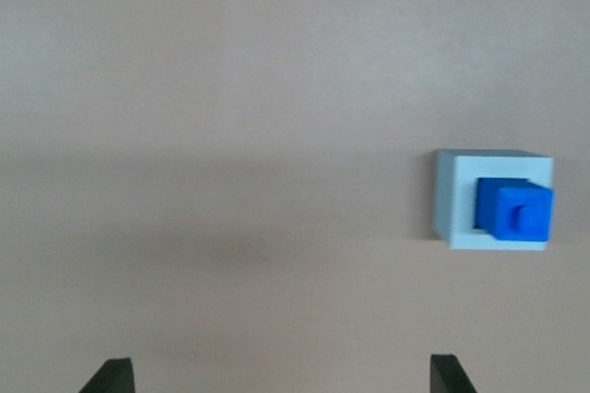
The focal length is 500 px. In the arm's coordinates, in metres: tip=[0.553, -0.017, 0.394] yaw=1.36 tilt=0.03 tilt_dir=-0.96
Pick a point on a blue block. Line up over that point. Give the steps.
Blue block: pixel (512, 212)
Going straight down, the gripper lands at: (318, 174)
Gap right in the picture: about 0.165 m
Gap up in the picture: about -0.017 m
Picture right, in the arm's axes = (cos(yaw), sin(yaw)) = (cos(1.36), sin(1.36)) = (0.209, 0.978)
Picture up, in the arm's axes = (-sin(yaw), cos(yaw)) = (-0.978, 0.209)
Move = gap right * picture right + gap up * picture up = 0.165 * (0.209, 0.978) + (-0.017) * (-0.978, 0.209) = (0.051, 0.158) m
Target = tip + move = (0.553, -0.017) + (0.051, 0.158) = (0.604, 0.141) m
Length of the move = sqrt(0.051^2 + 0.158^2) = 0.166 m
Lined up before moving (within 0.02 m)? 0.166 >= 0.02, so no
